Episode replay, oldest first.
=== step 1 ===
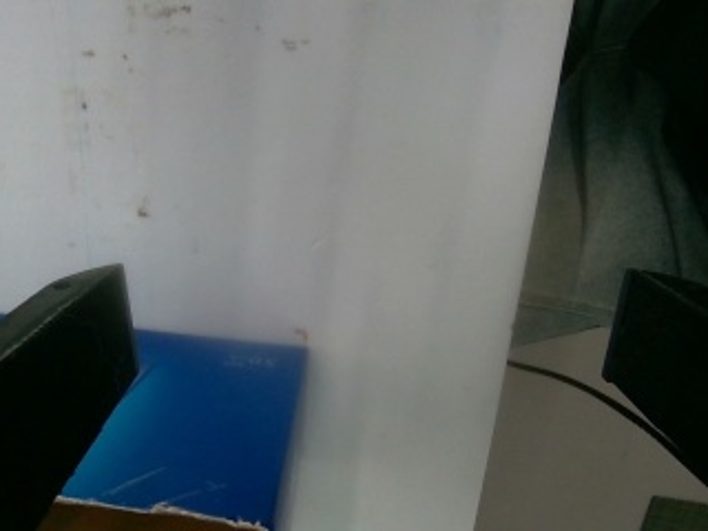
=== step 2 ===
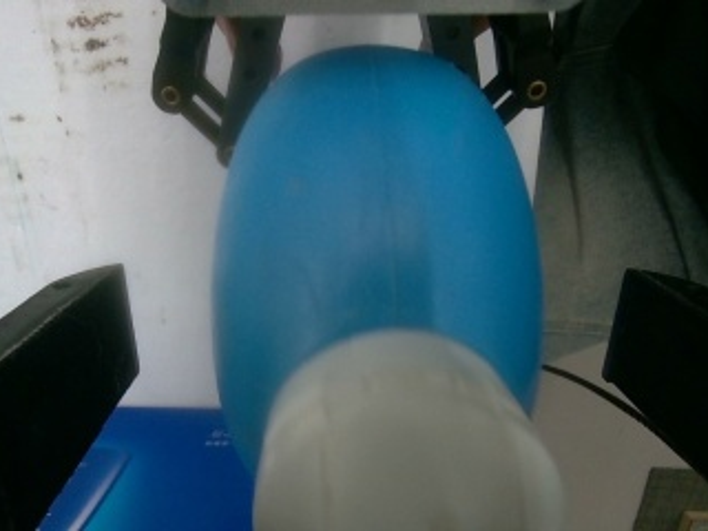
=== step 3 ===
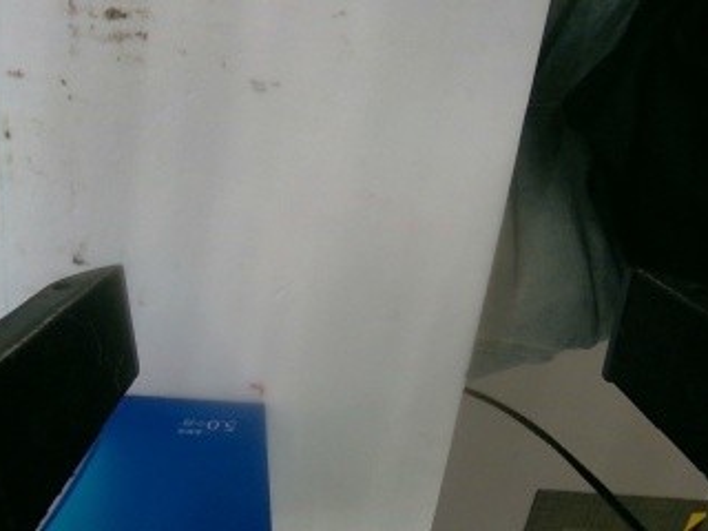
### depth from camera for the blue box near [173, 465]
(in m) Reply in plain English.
The distance from the camera to the blue box near [173, 465] is 0.246 m.

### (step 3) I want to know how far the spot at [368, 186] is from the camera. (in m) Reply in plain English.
The spot at [368, 186] lies at roughly 0.295 m from the camera.

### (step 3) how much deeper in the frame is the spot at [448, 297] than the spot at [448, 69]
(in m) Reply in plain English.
How much farther the spot at [448, 297] is than the spot at [448, 69] from the camera: 0.043 m.

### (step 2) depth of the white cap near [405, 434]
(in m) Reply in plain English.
The estimated depth of the white cap near [405, 434] from the camera is 0.051 m.

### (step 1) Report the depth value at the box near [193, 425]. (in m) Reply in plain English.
From where the picture was taken, the box near [193, 425] is about 0.242 m away.

